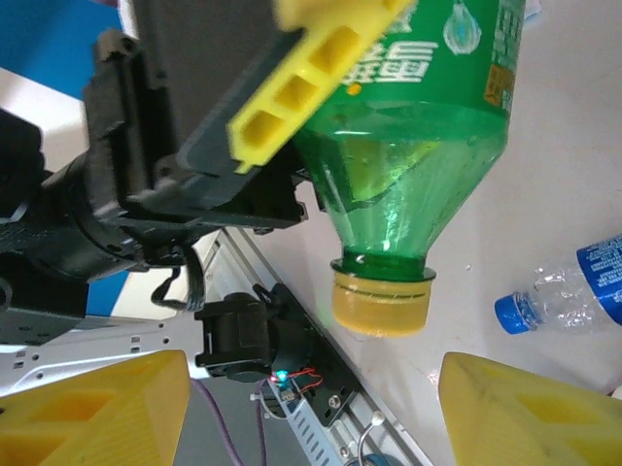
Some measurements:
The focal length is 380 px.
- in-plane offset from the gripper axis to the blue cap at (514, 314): 15.7 cm right / 11.7 cm down
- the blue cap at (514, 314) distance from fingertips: 25.8 cm
